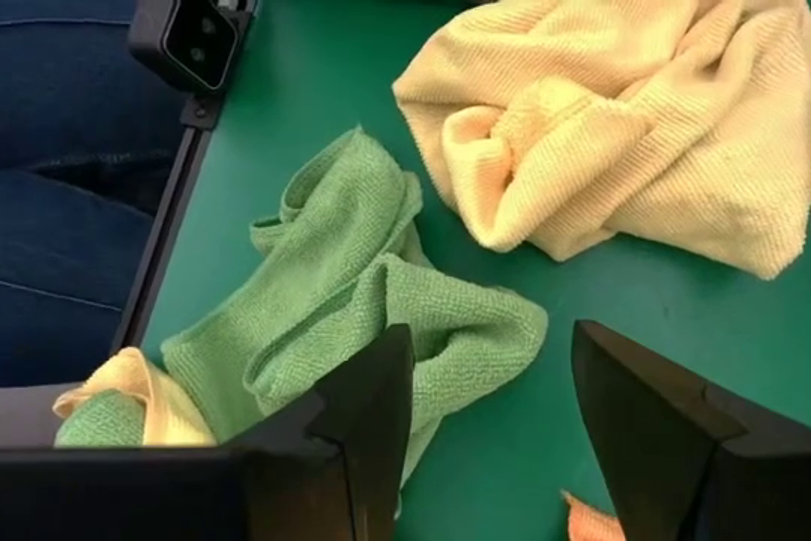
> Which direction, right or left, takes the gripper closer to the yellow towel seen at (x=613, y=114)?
right
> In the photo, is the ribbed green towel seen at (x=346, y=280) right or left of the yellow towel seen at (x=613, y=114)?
left
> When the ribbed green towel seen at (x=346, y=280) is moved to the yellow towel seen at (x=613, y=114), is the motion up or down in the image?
up
